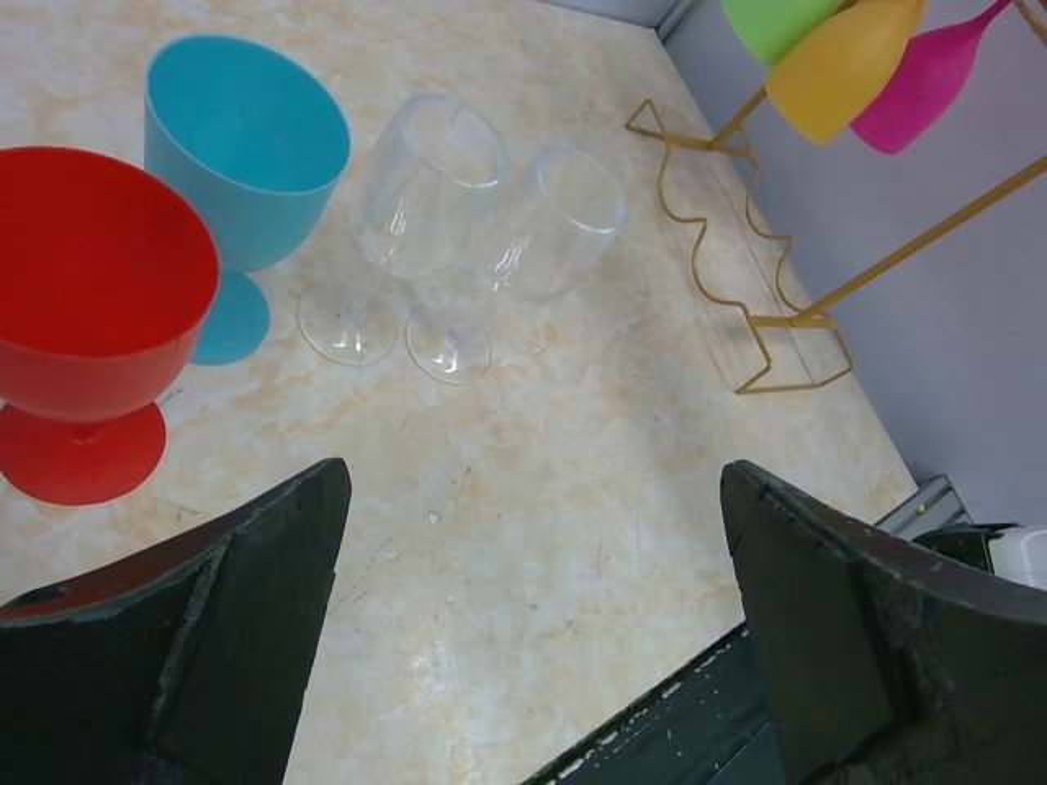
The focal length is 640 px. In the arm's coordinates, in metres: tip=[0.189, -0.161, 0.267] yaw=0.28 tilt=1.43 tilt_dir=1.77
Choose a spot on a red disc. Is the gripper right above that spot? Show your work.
Red disc: pixel (56, 462)
Going straight down, the gripper lands at: (305, 642)
Offset right in the image: about -0.137 m
Offset up in the image: about 0.071 m
Image right, in the arm's axes = (cos(yaw), sin(yaw)) = (cos(0.28), sin(0.28)) = (0.961, 0.276)
Image up, in the arm's axes = (-sin(yaw), cos(yaw)) = (-0.276, 0.961)
Move = offset right * image right + offset up * image up = -0.137 * (0.961, 0.276) + 0.071 * (-0.276, 0.961) = (-0.151, 0.030) m
Goal = tip + move = (0.189, -0.161) + (-0.151, 0.030) = (0.038, -0.131) m
Distance to move = sqrt((-0.151)^2 + 0.030^2) = 0.154 m
Lined up (within 0.02 m)? 0.154 >= 0.02, so no
